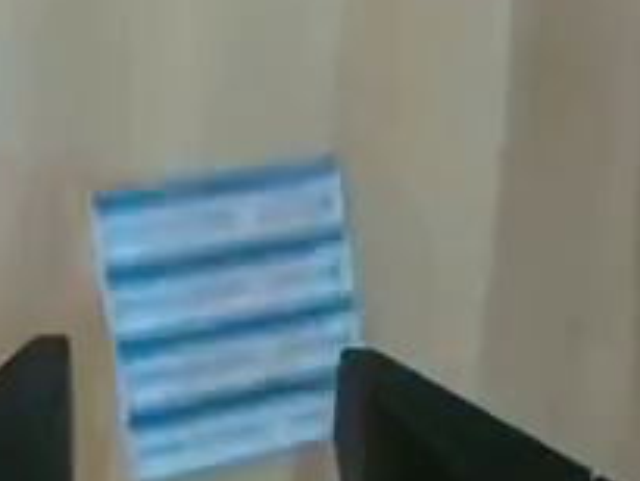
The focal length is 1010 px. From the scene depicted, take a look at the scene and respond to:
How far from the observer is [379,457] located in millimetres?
95

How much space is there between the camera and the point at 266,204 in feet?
0.760

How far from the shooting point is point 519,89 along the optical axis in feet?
0.868

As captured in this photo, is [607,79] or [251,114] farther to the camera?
[607,79]

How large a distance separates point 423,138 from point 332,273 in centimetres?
4.1

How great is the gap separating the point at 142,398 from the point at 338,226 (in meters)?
0.061

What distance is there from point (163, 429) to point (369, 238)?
0.066 m

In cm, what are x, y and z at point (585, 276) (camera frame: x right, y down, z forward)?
(6.5, 0.9, 27.2)

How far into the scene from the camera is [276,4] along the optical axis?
23.5 centimetres

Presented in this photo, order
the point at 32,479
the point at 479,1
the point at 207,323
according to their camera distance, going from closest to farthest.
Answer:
1. the point at 32,479
2. the point at 207,323
3. the point at 479,1

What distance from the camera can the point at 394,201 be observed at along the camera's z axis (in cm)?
24.8

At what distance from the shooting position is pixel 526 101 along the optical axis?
0.870 feet

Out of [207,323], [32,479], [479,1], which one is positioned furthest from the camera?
[479,1]

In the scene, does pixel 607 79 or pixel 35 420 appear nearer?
pixel 35 420

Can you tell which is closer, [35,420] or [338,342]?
[35,420]

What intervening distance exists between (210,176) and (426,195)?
55 mm

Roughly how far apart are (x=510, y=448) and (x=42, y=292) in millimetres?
143

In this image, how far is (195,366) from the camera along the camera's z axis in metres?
0.223

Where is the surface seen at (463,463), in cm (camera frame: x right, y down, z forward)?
(1.1, 1.7, 8.2)

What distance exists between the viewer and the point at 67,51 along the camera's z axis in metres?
0.212

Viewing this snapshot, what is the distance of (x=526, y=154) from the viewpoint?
26.5 cm

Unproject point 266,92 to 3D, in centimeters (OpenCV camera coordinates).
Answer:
(-1.3, -3.4, 23.3)
